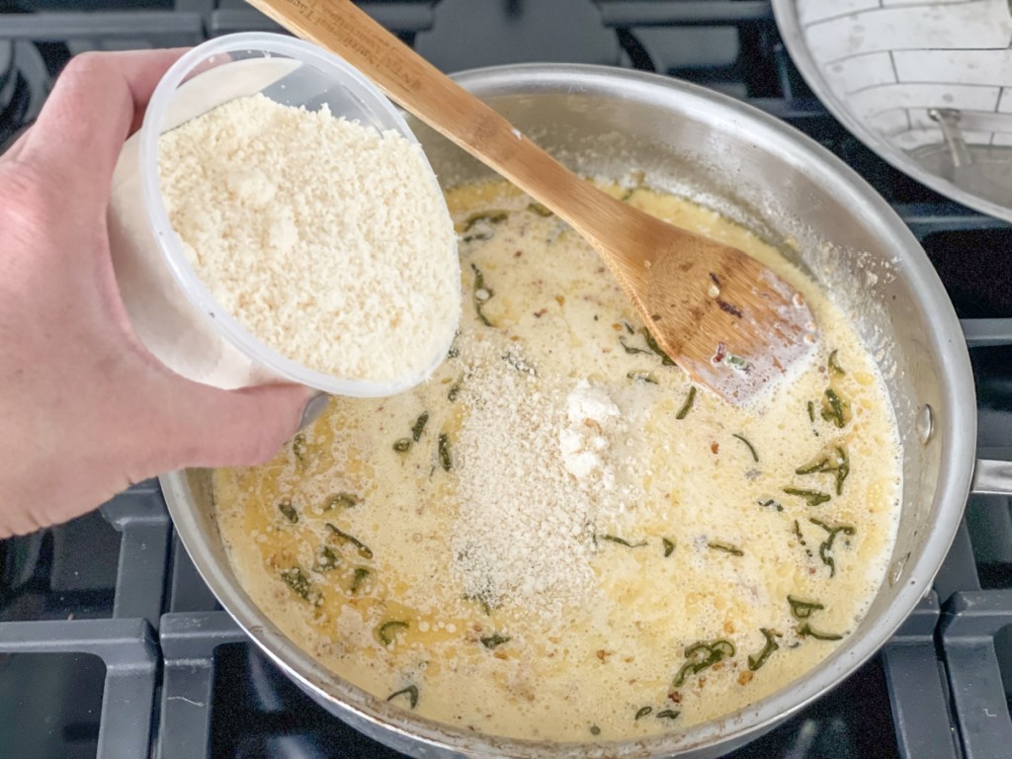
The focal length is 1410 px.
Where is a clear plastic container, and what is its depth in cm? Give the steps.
Position in the image: (160, 248)
Opposite edges: (194, 379), (257, 33)
Size in pixels = sqrt((257 - 194)^2 + (379 - 33)^2) = 352 px
True size ≈ 11.0 cm
Distance = focal length * true size / size in pixels = 1410 * 11.0 / 352 = 44.1 cm
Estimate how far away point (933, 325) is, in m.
0.55
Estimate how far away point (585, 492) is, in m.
0.56
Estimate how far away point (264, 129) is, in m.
0.46
